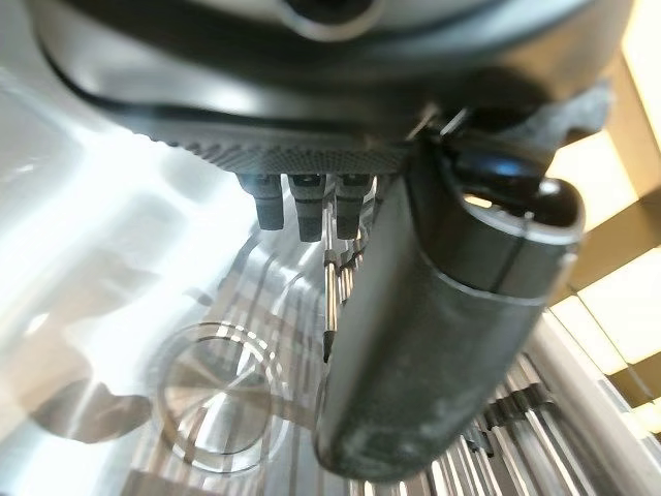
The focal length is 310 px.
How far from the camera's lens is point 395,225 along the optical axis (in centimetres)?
5.7

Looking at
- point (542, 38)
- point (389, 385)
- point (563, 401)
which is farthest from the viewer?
point (563, 401)

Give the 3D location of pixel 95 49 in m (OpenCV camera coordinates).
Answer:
(-0.035, -0.030, 0.044)

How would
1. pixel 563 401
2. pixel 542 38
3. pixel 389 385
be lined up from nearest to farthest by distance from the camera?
pixel 542 38 < pixel 389 385 < pixel 563 401

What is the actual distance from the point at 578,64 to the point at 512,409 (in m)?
0.30

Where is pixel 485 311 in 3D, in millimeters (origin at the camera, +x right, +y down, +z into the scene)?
(23, 8, 51)

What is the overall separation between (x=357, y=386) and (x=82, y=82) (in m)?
0.07

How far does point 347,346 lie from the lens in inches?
2.81

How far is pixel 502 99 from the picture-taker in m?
0.05

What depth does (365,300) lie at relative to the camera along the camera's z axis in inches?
2.60

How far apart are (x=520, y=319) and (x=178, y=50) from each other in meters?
0.07

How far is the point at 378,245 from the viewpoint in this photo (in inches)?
2.47

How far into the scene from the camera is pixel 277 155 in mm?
70

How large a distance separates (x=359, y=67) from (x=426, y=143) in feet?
0.06

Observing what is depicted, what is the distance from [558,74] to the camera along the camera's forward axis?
4.7cm

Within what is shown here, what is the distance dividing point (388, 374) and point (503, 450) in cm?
25.9

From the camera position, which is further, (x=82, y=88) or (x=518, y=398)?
(x=518, y=398)

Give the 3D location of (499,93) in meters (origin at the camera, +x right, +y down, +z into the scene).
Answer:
(0.024, -0.026, 0.048)

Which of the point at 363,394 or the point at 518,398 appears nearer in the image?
the point at 363,394

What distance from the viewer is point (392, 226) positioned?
0.191 ft

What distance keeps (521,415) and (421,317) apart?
0.28 metres

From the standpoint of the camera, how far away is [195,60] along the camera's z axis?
0.05m

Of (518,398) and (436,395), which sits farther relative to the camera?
(518,398)
